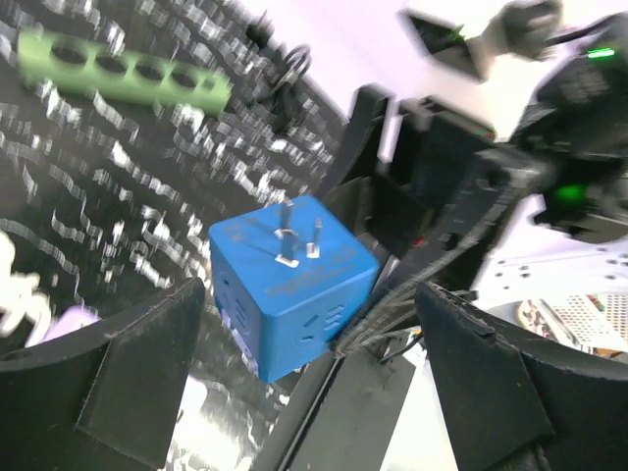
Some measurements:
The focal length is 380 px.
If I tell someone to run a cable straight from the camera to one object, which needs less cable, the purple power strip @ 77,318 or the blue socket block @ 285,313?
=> the blue socket block
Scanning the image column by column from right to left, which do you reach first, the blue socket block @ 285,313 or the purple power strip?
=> the blue socket block
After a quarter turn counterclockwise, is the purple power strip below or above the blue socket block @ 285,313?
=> below
